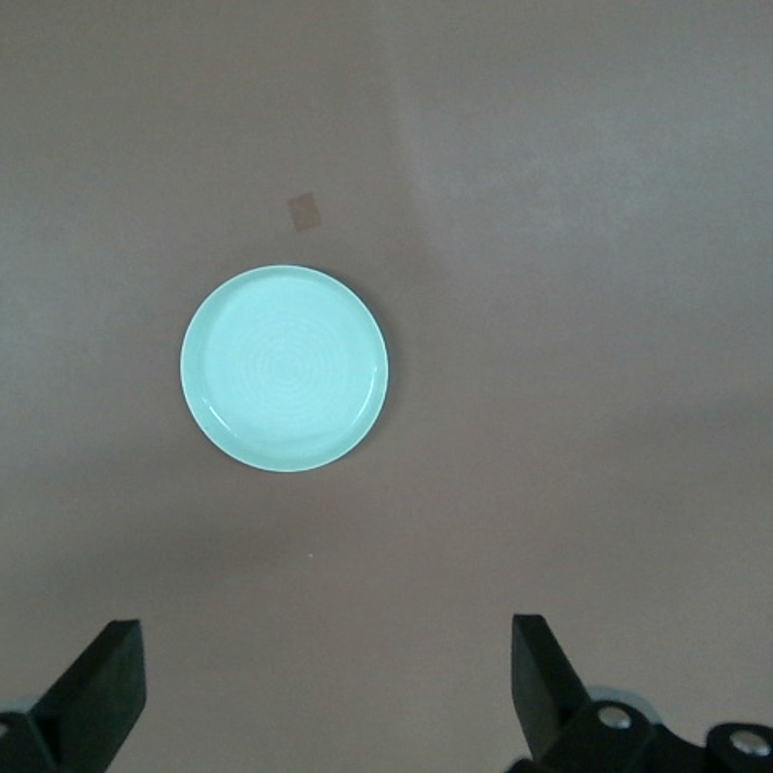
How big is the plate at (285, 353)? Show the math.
Actual span ~ 18.6 cm
Opposite edges: (181, 368), (387, 368)
Apparent span = 387 - 181 = 206 px
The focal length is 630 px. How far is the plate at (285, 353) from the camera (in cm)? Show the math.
Depth = focal length * actual span / apparent span = 630 * 18.6 / 206 = 56.9 cm
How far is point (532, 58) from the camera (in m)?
0.532
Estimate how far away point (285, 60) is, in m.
0.532
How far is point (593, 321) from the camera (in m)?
0.562
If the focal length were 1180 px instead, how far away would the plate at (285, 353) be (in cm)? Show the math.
Depth = focal length * actual span / apparent span = 1180 * 18.6 / 206 = 106.5 cm
